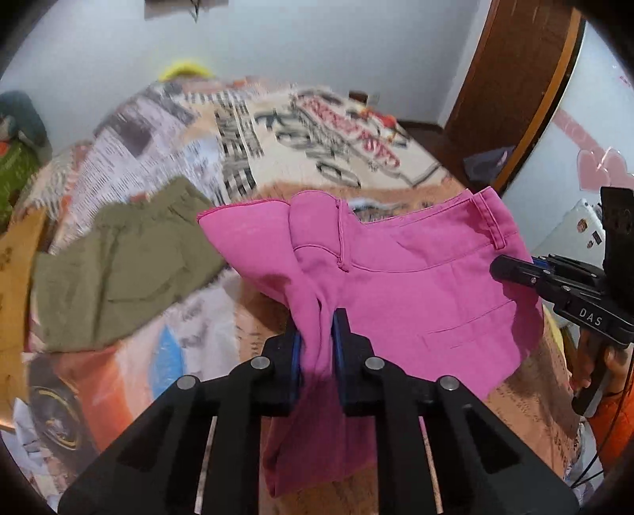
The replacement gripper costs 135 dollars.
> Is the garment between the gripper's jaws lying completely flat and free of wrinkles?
No, it is bunched up and creased.
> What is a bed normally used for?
A bed is normally used for sleeping or resting.
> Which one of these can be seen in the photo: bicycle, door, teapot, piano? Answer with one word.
Door
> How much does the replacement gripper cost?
The replacement gripper costs 135 dollars.
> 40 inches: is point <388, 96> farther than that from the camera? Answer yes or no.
yes
